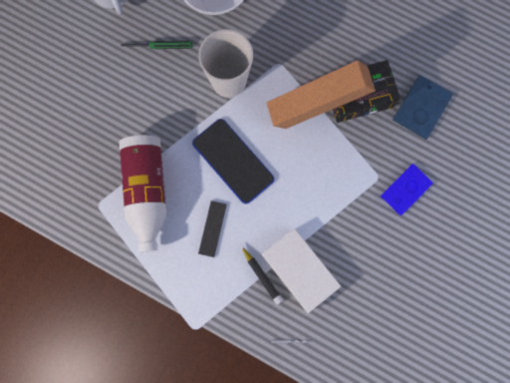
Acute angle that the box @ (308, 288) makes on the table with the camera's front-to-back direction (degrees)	38
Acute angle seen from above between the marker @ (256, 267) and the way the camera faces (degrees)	35
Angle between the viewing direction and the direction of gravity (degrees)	10
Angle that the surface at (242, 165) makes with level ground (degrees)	0
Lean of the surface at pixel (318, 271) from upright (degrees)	90
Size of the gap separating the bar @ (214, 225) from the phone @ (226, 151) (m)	0.02
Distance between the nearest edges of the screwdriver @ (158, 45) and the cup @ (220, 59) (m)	0.06
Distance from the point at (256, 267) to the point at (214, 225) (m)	0.10
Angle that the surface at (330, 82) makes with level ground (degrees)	31
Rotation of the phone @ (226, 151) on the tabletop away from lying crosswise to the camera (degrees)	49
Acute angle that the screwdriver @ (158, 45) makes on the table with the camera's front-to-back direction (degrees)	90
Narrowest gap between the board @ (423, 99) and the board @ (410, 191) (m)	0.05
